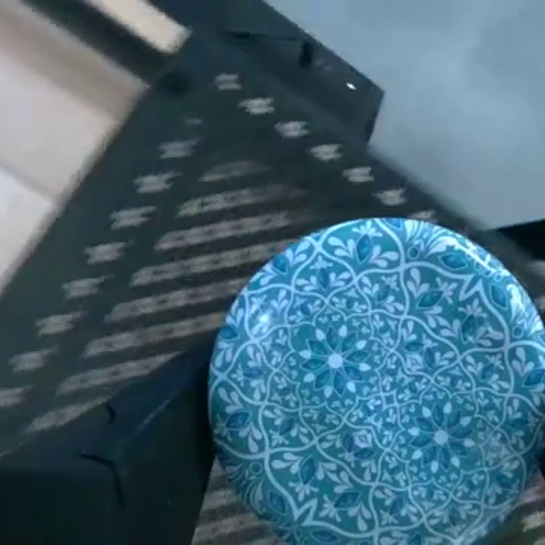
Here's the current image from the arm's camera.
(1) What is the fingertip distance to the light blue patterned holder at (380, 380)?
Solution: 2.5 centimeters
